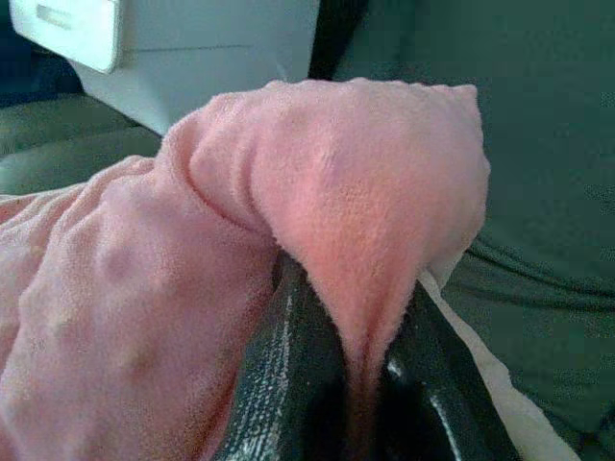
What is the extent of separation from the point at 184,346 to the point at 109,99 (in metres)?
0.670

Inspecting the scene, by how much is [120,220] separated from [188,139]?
2.8 cm

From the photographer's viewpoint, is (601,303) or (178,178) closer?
(178,178)

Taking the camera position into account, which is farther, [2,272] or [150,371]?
[2,272]

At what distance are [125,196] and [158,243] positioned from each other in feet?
0.072

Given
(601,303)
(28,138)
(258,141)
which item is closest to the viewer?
(258,141)

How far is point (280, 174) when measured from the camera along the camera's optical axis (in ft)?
0.254

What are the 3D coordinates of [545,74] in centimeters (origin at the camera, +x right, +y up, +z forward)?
(27.5, 18.2, 46.3)

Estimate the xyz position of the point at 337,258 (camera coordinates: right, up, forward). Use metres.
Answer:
(0.004, -0.005, 0.065)

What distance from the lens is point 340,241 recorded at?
66 mm

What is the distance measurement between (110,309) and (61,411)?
0.023m

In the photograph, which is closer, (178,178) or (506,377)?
(506,377)

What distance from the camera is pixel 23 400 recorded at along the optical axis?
0.088 meters

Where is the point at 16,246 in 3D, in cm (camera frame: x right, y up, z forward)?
(-9.2, -0.5, 12.2)

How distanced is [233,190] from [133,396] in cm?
5.0

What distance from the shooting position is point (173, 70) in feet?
1.783

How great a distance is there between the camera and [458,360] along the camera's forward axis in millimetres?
61

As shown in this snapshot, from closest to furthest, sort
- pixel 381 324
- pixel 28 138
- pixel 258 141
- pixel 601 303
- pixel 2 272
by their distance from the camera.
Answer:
pixel 381 324
pixel 258 141
pixel 2 272
pixel 601 303
pixel 28 138

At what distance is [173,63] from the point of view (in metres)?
0.537

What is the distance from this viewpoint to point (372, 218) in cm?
6.5

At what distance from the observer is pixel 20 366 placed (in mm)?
91

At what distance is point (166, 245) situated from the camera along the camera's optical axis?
0.095 meters

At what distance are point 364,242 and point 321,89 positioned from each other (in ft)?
0.136
